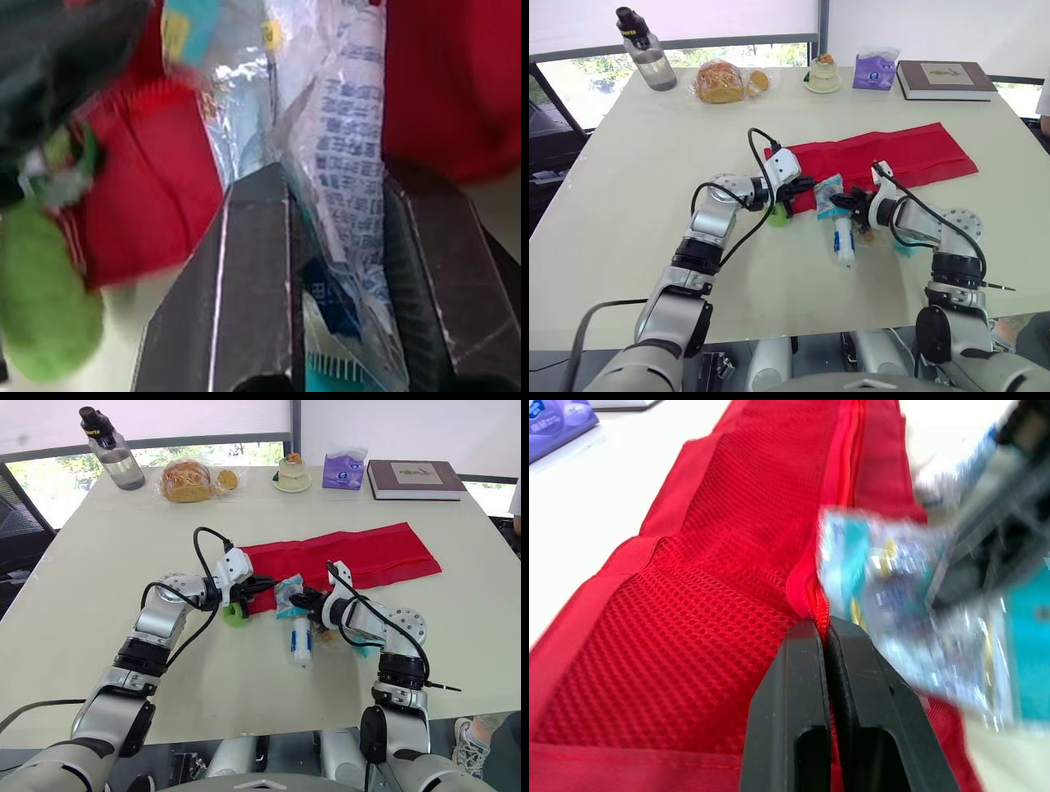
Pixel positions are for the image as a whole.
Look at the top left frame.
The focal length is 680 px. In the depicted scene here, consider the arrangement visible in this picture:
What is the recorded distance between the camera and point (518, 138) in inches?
3.33

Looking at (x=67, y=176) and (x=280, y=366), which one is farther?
(x=67, y=176)

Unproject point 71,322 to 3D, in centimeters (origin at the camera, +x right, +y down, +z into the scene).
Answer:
(-5.2, 3.5, 18.9)

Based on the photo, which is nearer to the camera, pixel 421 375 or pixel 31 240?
pixel 421 375

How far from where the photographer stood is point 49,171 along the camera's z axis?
183 mm

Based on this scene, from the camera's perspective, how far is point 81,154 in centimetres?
18.9

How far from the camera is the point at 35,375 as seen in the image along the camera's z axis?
0.614ft

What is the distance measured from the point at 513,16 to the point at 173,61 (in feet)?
0.17

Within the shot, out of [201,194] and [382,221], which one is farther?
[201,194]

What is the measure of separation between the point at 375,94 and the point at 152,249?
115 mm

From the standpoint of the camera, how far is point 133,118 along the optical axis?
180mm

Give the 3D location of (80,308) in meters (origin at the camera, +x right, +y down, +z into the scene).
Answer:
(-0.051, 0.031, 0.192)

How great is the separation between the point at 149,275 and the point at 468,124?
0.384ft

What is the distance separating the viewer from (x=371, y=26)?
7.6cm

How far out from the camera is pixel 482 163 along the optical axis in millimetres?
90

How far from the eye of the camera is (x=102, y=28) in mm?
117

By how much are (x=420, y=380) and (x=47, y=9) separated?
8.9 cm
